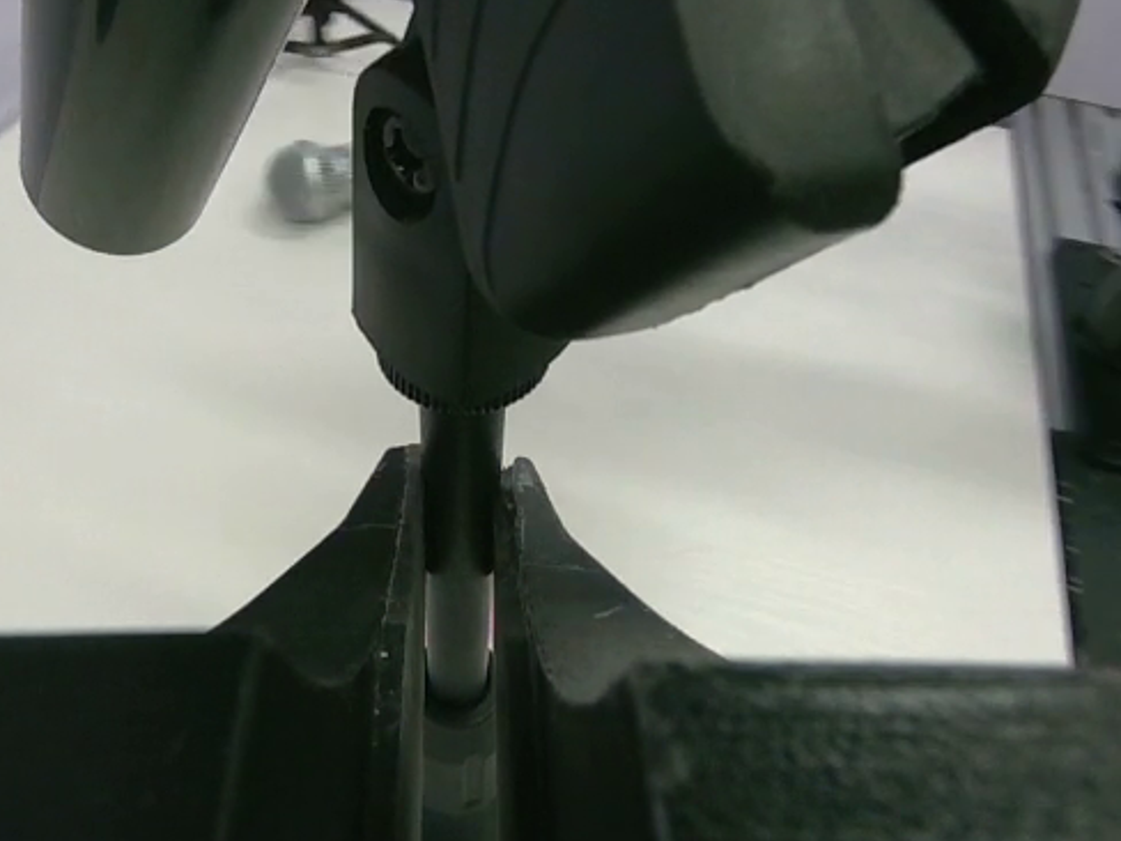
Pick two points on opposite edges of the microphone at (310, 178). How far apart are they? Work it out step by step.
Real span ≈ 5.1 cm
Edges: (310, 141), (310, 224)
Span in pixels = 224 − 141 = 83 px
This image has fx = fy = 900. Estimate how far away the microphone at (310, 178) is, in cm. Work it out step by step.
Distance from the camera = focal length × real span ÷ span in pixels = 900 × 5.1 ÷ 83 = 55.3 cm
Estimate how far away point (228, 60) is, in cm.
11.4
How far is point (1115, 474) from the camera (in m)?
0.465
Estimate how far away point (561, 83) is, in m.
0.053
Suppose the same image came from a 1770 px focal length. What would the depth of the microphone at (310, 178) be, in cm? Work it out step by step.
Distance from the camera = focal length × real span ÷ span in pixels = 1770 × 5.1 ÷ 83 = 108.8 cm
